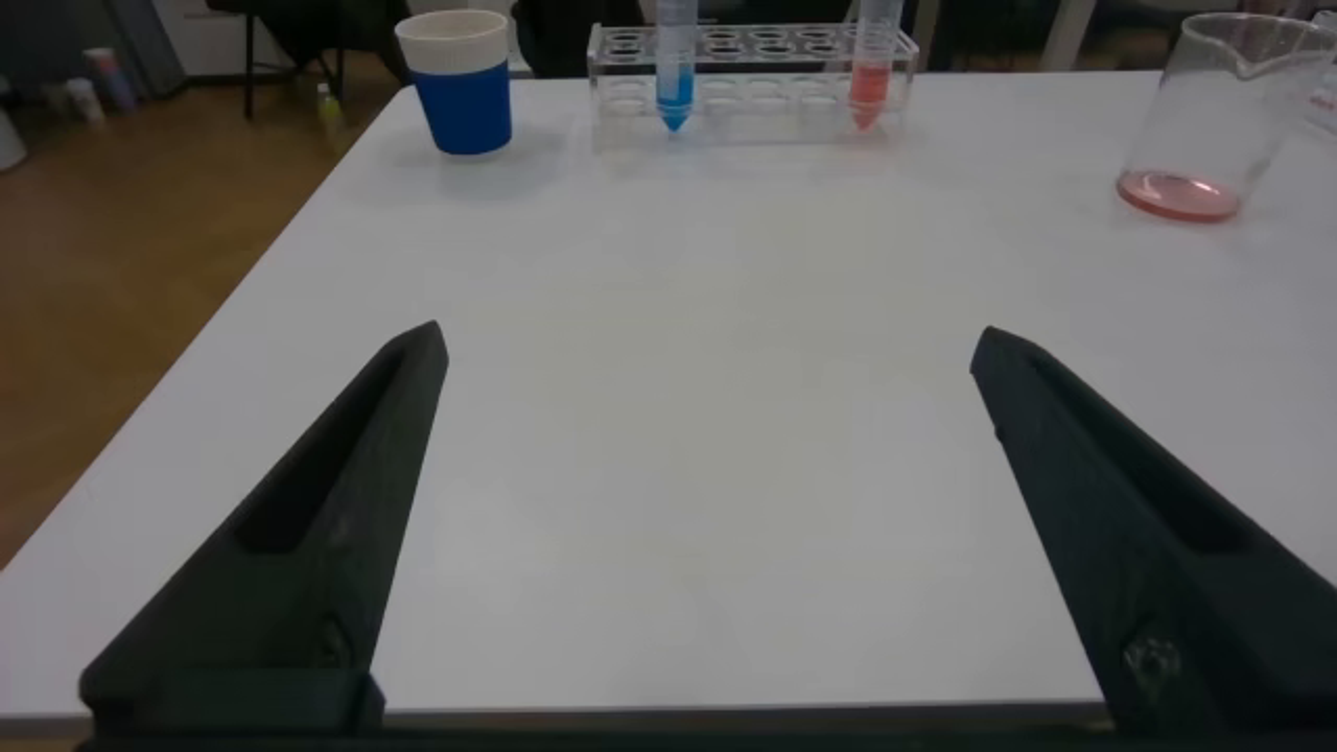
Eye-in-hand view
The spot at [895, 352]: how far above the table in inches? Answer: Its height is 0.0 inches.
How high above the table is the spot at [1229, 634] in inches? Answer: It's 6.1 inches up.
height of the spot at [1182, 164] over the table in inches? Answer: It's 1.5 inches up.
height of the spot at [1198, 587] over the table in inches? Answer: Its height is 6.1 inches.
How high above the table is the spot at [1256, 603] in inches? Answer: Its height is 6.1 inches.
